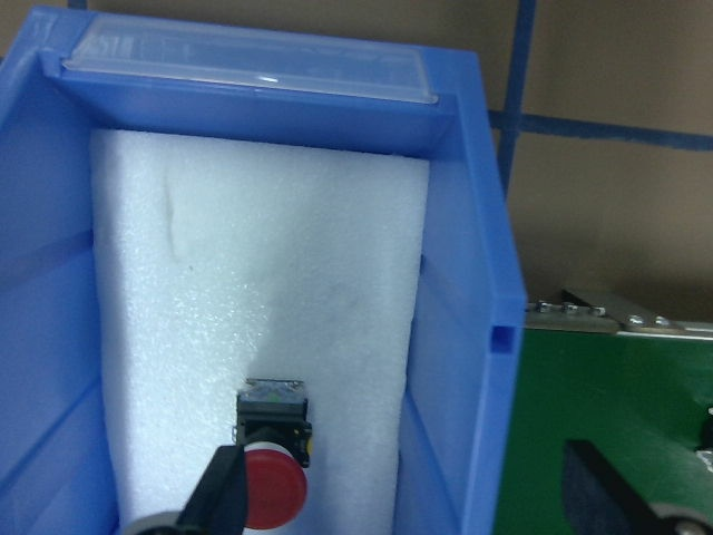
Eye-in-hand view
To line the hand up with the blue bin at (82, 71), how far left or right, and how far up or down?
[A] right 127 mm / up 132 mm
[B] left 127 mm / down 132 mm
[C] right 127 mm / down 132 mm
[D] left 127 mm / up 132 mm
[D]
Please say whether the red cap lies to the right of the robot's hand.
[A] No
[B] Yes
[A]
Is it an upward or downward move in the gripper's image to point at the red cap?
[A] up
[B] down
[B]
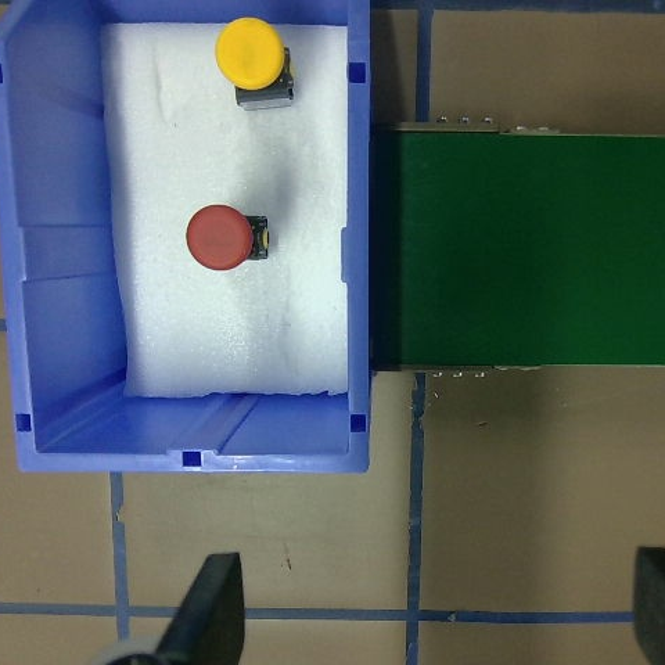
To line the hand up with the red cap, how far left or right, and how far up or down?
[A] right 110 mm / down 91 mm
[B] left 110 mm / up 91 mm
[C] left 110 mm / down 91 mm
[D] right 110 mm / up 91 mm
[B]
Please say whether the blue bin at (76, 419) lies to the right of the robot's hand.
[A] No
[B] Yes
[A]
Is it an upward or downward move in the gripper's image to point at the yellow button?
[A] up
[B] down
[A]
